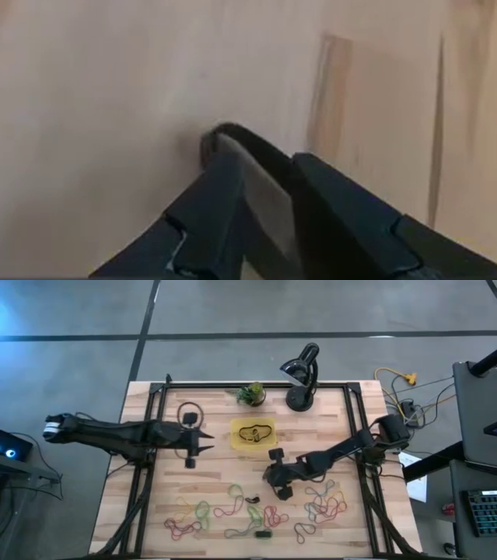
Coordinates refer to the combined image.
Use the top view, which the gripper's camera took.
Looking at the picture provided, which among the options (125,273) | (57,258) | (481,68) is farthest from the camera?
(481,68)

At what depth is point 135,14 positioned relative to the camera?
0.133 metres

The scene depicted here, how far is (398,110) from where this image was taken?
0.157m

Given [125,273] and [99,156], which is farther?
[99,156]

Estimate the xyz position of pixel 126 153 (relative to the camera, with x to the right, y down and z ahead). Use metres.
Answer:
(-0.031, 0.003, 0.126)

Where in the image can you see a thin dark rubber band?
[250, 172]

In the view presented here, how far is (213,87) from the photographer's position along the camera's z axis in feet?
0.449

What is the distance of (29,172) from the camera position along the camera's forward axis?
117mm

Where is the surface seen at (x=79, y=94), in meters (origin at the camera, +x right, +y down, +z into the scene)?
(-0.043, -0.012, 0.124)

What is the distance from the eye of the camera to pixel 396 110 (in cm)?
15.7

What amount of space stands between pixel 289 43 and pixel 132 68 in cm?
4.8

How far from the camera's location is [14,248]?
0.114 m

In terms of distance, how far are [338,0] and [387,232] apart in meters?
0.102

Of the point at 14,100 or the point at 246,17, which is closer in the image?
the point at 14,100

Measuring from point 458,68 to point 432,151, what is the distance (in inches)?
1.26

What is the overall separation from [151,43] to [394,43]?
0.261 ft

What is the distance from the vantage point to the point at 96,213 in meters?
0.121

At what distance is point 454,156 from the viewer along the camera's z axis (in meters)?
0.161
